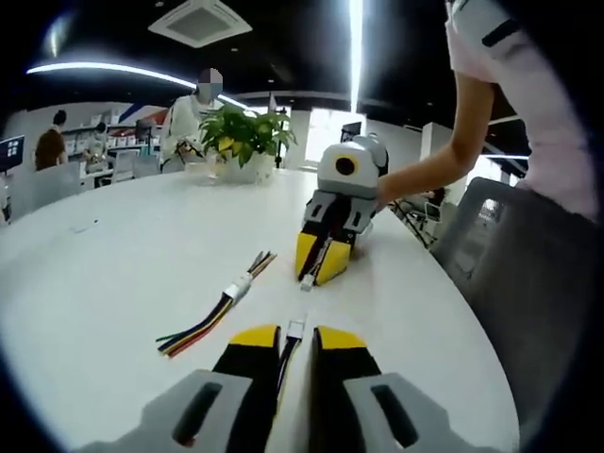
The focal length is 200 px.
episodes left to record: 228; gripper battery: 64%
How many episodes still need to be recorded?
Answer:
228 episodes
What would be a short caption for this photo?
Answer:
Two grippers holding wires in an office
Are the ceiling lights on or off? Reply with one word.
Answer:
On
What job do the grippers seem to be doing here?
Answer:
Connecting small cable connectors
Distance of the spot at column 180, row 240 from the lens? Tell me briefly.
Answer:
Maybe 229 millimetres.
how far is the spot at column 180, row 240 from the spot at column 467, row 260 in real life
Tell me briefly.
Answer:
Around 402 millimetres, point to point.
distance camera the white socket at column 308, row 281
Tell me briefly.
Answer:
About 179 millimetres.
